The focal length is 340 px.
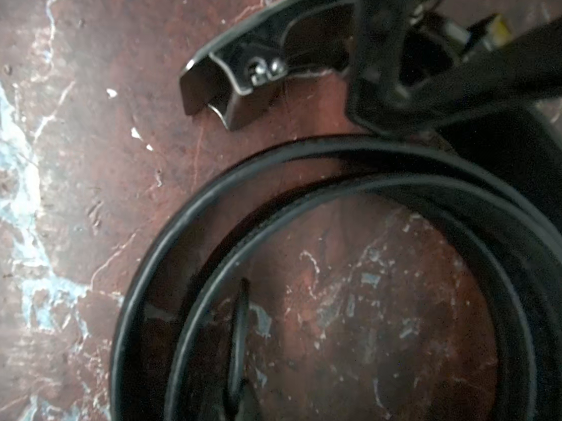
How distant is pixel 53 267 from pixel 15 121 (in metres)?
0.048

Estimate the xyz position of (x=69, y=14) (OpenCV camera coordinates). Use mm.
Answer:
(-72, -62, 105)

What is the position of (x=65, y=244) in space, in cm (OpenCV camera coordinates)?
(-7.5, 1.1, 10.8)

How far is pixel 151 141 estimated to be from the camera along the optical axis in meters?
0.113

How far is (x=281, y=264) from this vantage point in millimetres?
126

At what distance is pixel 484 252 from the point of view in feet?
0.408

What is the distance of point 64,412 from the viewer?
11.0 cm

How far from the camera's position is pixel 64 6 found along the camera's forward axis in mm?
104

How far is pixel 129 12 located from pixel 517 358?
17.6 cm

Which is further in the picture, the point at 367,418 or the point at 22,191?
the point at 367,418

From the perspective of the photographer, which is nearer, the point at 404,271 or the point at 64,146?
the point at 64,146

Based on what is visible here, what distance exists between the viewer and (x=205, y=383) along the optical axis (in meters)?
0.121

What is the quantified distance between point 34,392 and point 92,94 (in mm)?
99

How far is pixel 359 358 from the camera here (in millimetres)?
135

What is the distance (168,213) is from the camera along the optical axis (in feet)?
0.379

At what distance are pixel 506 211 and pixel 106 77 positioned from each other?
0.128 meters

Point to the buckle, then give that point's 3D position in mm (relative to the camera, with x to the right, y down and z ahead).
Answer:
[235, 83], at (-12, -30, 84)
